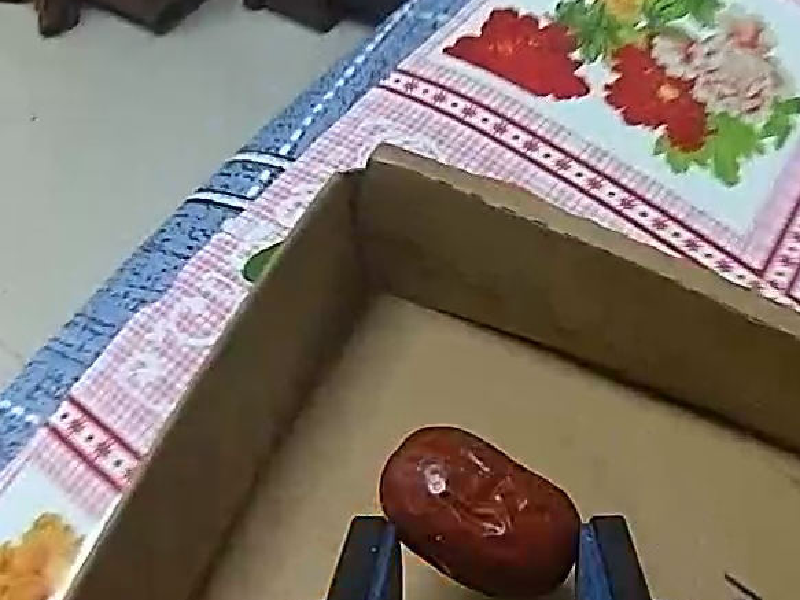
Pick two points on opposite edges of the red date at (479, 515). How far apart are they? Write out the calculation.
Physical span ≈ 2.0 cm
Edges: (443, 574), (514, 460)
Apparent span = √((514 - 443)² + (574 - 460)²) = 134 px
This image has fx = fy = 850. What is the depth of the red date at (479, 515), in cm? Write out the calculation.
Distance from the camera = focal length × physical span / apparent span = 850 × 2.0 / 134 = 12.7 cm
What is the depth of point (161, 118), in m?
1.234
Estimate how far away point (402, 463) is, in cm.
12.3
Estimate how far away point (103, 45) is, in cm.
130.7
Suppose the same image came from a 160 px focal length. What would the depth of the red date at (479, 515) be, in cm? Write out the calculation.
Distance from the camera = focal length × physical span / apparent span = 160 × 2.0 / 134 = 2.4 cm
